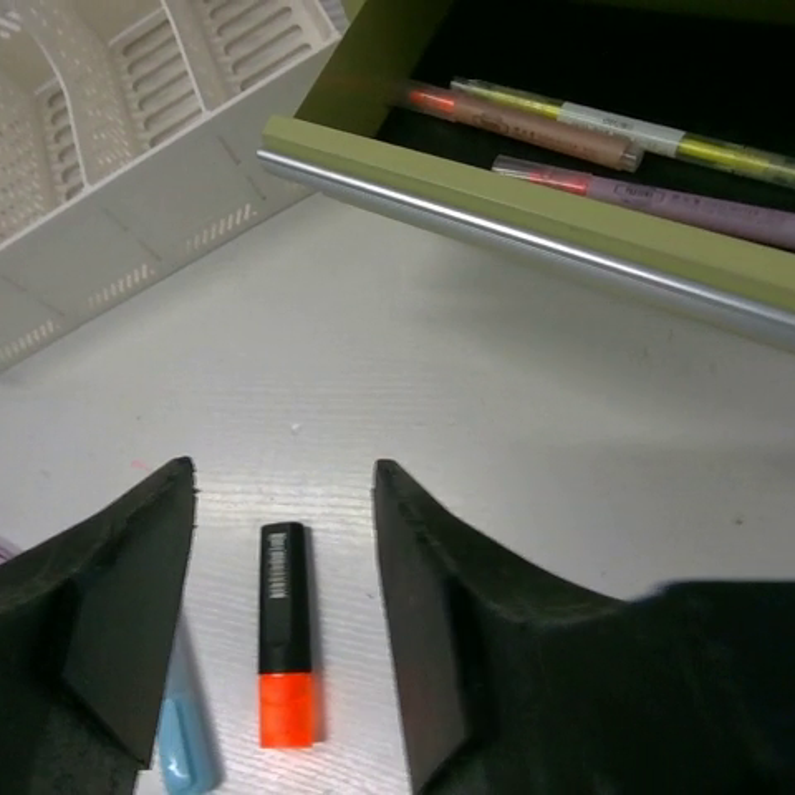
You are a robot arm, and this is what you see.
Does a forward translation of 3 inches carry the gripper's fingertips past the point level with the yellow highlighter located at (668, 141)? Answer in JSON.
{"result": false}
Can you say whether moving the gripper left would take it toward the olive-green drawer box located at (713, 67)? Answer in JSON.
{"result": false}
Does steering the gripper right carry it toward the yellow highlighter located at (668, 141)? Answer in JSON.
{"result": true}
